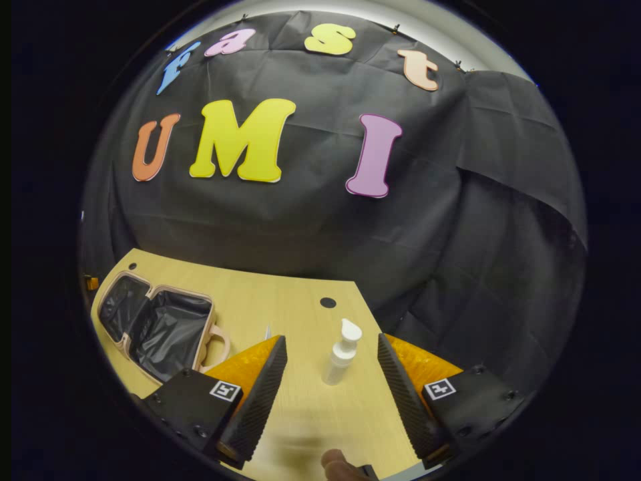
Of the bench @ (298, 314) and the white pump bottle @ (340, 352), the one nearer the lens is the white pump bottle.
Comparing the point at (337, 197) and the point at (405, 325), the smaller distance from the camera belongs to the point at (337, 197).
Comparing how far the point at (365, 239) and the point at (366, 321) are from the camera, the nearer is the point at (366, 321).
